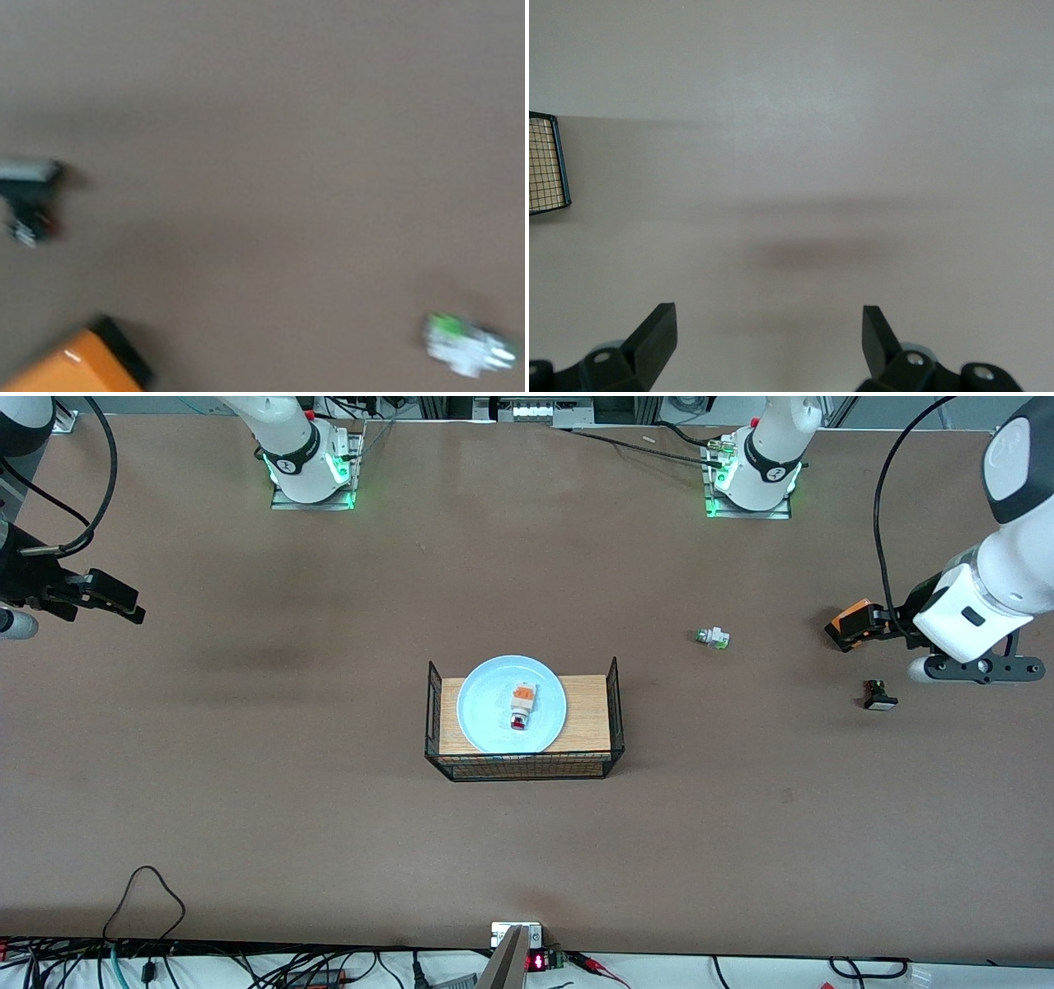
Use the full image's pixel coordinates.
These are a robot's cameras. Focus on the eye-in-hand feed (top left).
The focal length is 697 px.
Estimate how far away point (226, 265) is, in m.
0.545
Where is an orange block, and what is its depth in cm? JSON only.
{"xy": [67, 385], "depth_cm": 49.6}
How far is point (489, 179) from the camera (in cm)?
53.1
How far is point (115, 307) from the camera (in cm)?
55.2
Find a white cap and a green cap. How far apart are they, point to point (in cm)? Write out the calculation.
White cap: pixel (22, 188), depth ≈ 49.7 cm
Green cap: pixel (470, 347), depth ≈ 52.6 cm
Gap across the image ≈ 34.8 cm
Depth gap = 52.6 - 49.7 = 2.9 cm
Straight-line distance = √(gap across the image² + depth gap²) = √(34.8² + 2.9²) = 34.9 cm
